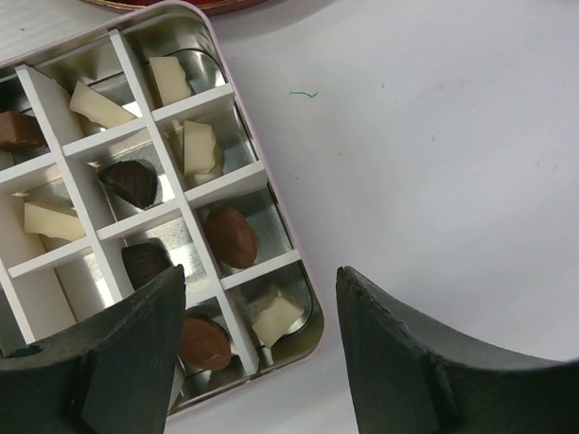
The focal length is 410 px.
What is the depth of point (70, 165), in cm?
19.2
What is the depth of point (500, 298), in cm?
25.0
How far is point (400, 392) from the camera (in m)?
0.079
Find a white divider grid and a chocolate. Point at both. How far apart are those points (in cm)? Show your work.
White divider grid: at (25, 278), depth: about 19.7 cm
Chocolate: at (8, 131), depth: about 20.1 cm
Difference across the image: about 7.3 cm
Depth difference = 20.1 - 19.7 = 0.4 cm
Total distance = sqrt(difference across the image^2 + depth difference^2) = sqrt(7.3^2 + 0.4^2) = 7.3 cm
